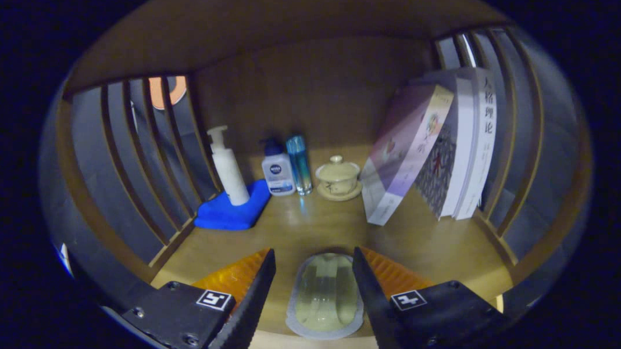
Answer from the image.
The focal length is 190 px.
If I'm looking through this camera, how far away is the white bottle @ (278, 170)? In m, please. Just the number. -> 0.342
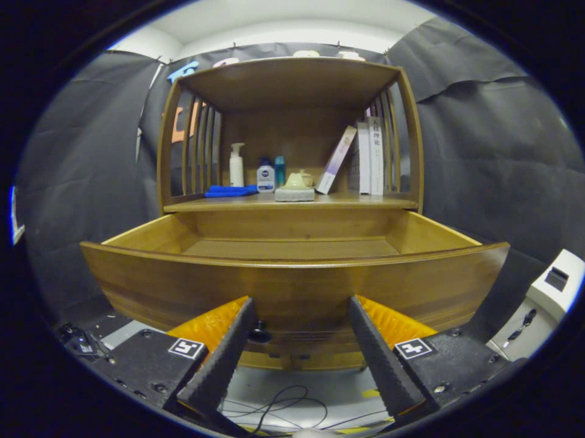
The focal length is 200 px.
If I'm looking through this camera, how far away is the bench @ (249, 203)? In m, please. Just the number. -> 0.339
